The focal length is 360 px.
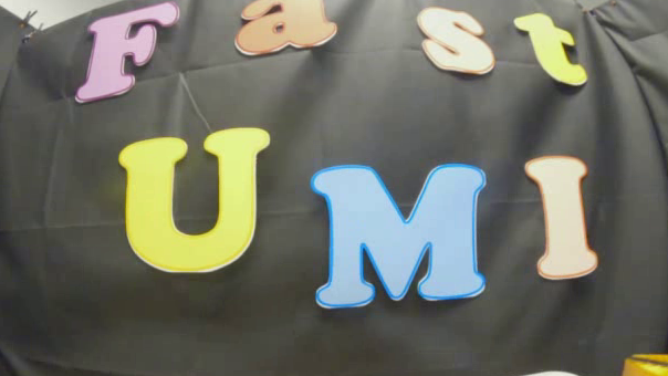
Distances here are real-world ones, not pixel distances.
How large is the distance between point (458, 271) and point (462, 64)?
539 millimetres

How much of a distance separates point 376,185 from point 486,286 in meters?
0.354

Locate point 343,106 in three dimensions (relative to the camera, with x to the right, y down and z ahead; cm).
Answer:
(2.4, -20.7, 77.4)

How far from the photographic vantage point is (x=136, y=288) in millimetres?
655

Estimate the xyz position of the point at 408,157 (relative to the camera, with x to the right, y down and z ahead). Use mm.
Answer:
(163, -78, 761)

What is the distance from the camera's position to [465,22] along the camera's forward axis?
801 mm

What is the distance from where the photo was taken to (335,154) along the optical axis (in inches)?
29.63

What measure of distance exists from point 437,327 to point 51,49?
1426 mm

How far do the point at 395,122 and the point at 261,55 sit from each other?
0.369 metres

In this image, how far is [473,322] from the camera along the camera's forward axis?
69.3 centimetres

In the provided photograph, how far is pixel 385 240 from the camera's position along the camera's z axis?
2.330 feet

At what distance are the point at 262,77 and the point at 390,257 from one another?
544 mm

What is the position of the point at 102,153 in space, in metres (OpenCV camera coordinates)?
(-0.549, -0.120, 0.722)

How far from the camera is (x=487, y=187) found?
757mm

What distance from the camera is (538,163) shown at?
753 mm

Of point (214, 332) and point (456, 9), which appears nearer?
point (214, 332)

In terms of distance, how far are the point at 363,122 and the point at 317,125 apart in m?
0.099

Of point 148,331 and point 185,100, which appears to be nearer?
point 148,331

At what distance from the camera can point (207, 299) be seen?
668 millimetres

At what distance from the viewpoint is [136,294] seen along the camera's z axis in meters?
0.651
